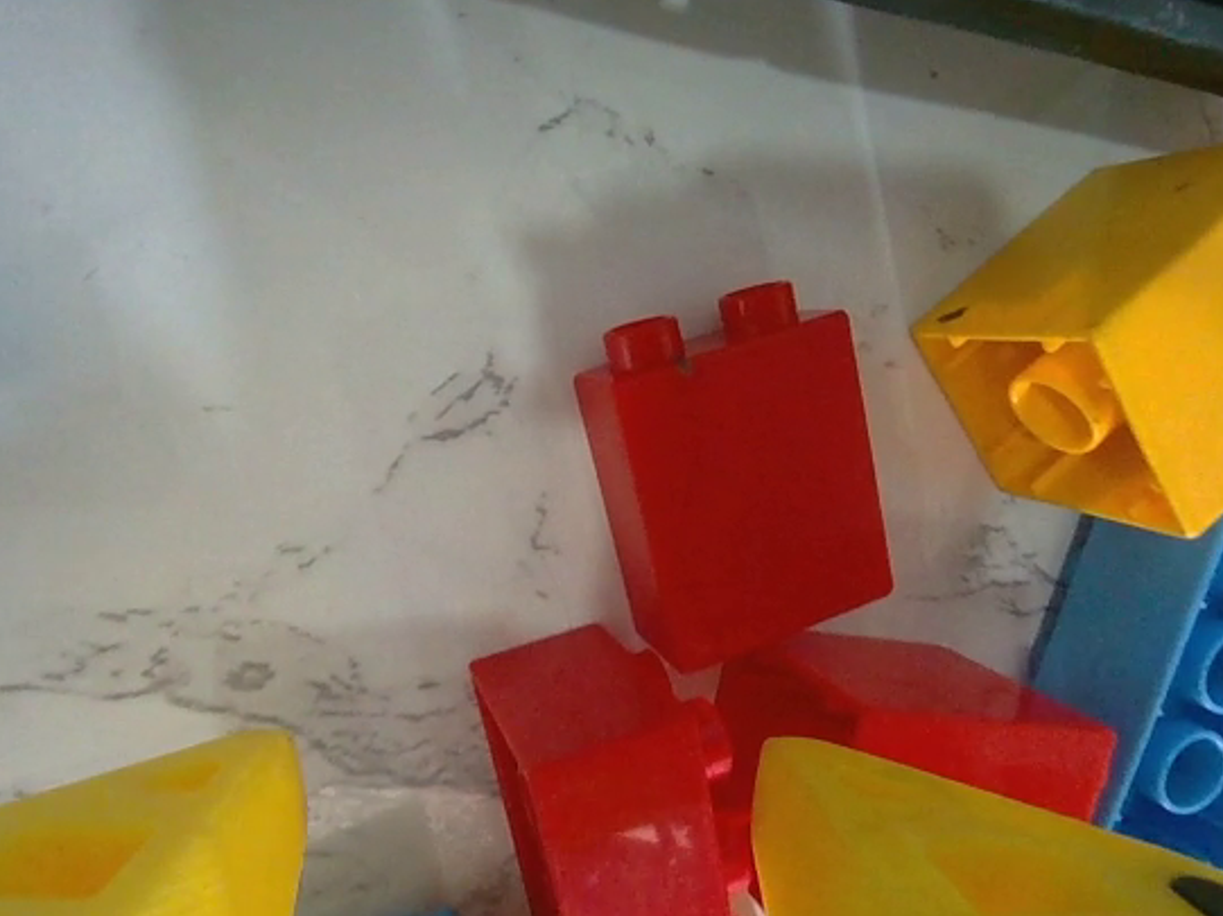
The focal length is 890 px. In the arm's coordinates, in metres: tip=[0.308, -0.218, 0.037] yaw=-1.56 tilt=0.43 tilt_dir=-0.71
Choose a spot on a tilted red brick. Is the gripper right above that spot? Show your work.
Tilted red brick: pixel (616, 849)
Spot straight below the gripper: (530, 780)
Error right in the picture ≈ 0.008 m
Error up in the picture ≈ -0.007 m
Picture right, in the arm's axes = (cos(yaw), sin(yaw)) = (cos(-1.56), sin(-1.56)) = (0.011, -1.000)
Picture up, in the arm's axes = (-sin(yaw), cos(yaw)) = (1.000, 0.011)
Move = error right × picture right + error up × picture up = 0.008 × (0.011, -1.000) + (-0.007) × (1.000, 0.011) = (-0.007, -0.008) m
Target = tip + move = (0.308, -0.218) + (-0.007, -0.008) = (0.301, -0.226) m
Length of the move = √((-0.007)² + (-0.008)²) = 0.011 m
Lined up (within 0.02 m)? 0.011 < 0.02, so yes
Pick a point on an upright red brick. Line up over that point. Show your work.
Upright red brick: pixel (733, 487)
Spot straight below the gripper: (530, 780)
Error right in the picture ≈ 0.028 m
Error up in the picture ≈ 0.029 m
Picture right, in the arm's axes = (cos(yaw), sin(yaw)) = (cos(-1.56), sin(-1.56)) = (0.011, -1.000)
Picture up, in the arm's axes = (-sin(yaw), cos(yaw)) = (1.000, 0.011)
Move = error right × picture right + error up × picture up = 0.028 × (0.011, -1.000) + 0.029 × (1.000, 0.011) = (0.029, -0.028) m
Target = tip + move = (0.308, -0.218) + (0.029, -0.028) = (0.337, -0.246) m
Length of the move = √(0.029² + (-0.028)²) = 0.040 m
Lined up before moving (within 0.02 m)? 0.040 ≥ 0.02, so no
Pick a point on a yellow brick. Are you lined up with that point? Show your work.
Yellow brick: pixel (1102, 363)
Spot straight below the gripper: (530, 780)
Error right in the picture ≈ 0.065 m
Error up in the picture ≈ 0.044 m
Picture right, in the arm's axes = (cos(yaw), sin(yaw)) = (cos(-1.56), sin(-1.56)) = (0.011, -1.000)
Picture up, in the arm's axes = (-sin(yaw), cos(yaw)) = (1.000, 0.011)
Move = error right × picture right + error up × picture up = 0.065 × (0.011, -1.000) + 0.044 × (1.000, 0.011) = (0.045, -0.065) m
Target = tip + move = (0.308, -0.218) + (0.045, -0.065) = (0.353, -0.283) m
Length of the move = √(0.045² + (-0.065)²) = 0.079 m
Lined up (within 0.02 m)? 0.079 ≥ 0.02, so no
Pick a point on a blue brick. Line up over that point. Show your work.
Blue brick: pixel (1181, 690)
Spot straight below the gripper: (530, 780)
Error right in the picture ≈ 0.100 m
Error up in the picture ≈ -0.003 m
Picture right, in the arm's axes = (cos(yaw), sin(yaw)) = (cos(-1.56), sin(-1.56)) = (0.011, -1.000)
Picture up, in the arm's axes = (-sin(yaw), cos(yaw)) = (1.000, 0.011)
Move = error right × picture right + error up × picture up = 0.100 × (0.011, -1.000) + (-0.003) × (1.000, 0.011) = (-0.002, -0.100) m
Target = tip + move = (0.308, -0.218) + (-0.002, -0.100) = (0.306, -0.318) m
Length of the move = √((-0.002)² + (-0.100)²) = 0.100 m
Lined up before moving (within 0.02 m)? 0.100 ≥ 0.02, so no
